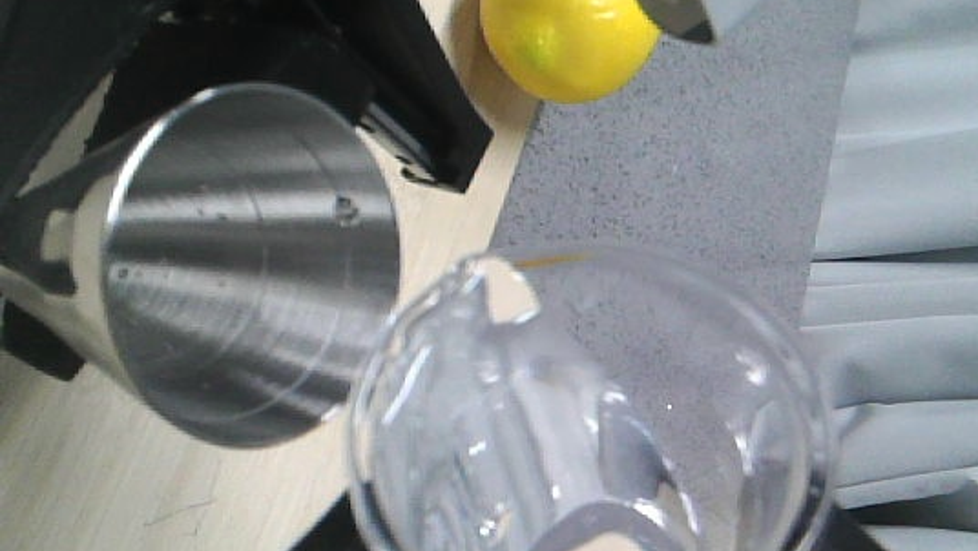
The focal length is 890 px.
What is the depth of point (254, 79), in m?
0.148
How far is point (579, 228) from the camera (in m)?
0.415
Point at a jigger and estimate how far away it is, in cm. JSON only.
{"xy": [216, 254], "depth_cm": 12.6}
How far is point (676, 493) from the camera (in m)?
0.127
